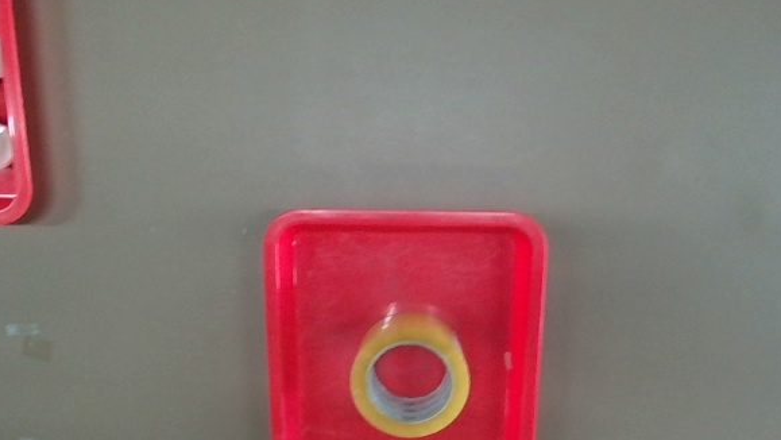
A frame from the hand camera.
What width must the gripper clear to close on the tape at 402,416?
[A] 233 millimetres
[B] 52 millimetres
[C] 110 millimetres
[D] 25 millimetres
C
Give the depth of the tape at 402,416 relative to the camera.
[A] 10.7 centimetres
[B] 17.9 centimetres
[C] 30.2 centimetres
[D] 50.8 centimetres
D
